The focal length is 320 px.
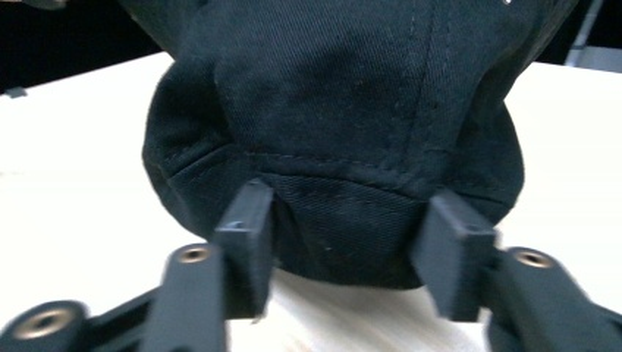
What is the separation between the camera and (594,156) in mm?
248

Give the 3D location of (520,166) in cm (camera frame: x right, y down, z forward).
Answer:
(6.7, -0.3, 10.1)

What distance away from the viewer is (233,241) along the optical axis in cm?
6.9

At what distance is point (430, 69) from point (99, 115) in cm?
44.3

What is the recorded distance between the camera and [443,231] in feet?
0.245

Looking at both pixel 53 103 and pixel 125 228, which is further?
pixel 53 103

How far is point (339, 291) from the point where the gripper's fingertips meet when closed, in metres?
0.085

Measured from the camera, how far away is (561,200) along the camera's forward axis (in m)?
0.216

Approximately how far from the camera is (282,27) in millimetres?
77

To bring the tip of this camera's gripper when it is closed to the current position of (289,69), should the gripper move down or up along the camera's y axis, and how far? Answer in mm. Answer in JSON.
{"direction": "up", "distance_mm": 34}

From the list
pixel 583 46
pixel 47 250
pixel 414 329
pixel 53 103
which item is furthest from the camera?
pixel 583 46

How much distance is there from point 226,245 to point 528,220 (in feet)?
0.689

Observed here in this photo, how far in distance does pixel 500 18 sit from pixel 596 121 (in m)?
0.297

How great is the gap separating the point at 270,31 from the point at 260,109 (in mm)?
19

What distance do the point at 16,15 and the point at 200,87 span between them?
1.215 m

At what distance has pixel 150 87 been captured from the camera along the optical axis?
0.463 meters

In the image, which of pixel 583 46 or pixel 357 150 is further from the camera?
pixel 583 46

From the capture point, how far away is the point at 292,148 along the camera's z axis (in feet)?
0.279

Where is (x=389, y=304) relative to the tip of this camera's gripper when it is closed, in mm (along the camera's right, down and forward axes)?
(33, 59, 55)

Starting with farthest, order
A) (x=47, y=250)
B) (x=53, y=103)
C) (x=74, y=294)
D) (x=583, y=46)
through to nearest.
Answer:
(x=583, y=46) > (x=53, y=103) > (x=47, y=250) > (x=74, y=294)

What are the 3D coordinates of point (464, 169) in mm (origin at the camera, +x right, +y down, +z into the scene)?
(44, -2, 91)

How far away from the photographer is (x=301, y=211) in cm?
8.9

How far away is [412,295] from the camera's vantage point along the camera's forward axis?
0.170 meters

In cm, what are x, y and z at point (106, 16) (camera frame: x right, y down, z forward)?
(-67.4, -53.2, 104.7)

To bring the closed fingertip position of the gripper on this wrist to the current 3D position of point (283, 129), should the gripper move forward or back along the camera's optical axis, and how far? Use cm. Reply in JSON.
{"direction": "back", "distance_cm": 2.9}

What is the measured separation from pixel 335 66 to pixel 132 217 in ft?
0.736
